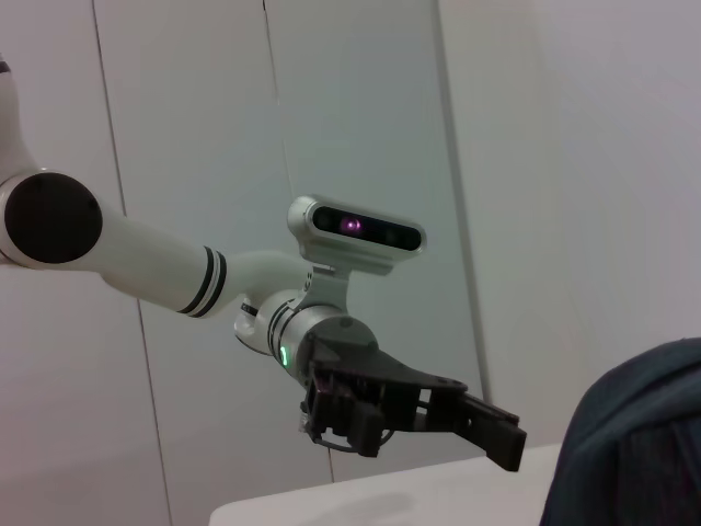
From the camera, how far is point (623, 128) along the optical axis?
84.7 centimetres

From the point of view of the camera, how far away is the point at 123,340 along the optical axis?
1403mm

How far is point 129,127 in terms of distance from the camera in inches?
55.22

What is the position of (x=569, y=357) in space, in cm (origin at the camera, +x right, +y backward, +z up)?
(34.5, -108.9, -15.2)

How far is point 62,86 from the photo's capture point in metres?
1.385

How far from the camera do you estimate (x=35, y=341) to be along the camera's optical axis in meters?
1.382

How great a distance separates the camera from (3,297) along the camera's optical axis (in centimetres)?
137.3

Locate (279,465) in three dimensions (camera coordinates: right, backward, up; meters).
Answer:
(-0.170, -1.451, -0.437)

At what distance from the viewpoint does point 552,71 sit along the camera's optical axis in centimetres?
100.7

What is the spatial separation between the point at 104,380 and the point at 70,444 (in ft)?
0.486

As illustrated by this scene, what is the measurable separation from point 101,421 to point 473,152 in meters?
0.957

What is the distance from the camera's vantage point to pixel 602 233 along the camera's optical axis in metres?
0.932

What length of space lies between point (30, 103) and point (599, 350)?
1.191m

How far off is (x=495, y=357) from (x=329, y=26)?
797mm

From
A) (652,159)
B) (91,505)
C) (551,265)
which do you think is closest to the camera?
(652,159)

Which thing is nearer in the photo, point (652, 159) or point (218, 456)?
point (652, 159)

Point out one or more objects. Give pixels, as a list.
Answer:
- bag (642, 439)

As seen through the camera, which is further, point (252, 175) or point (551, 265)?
point (252, 175)
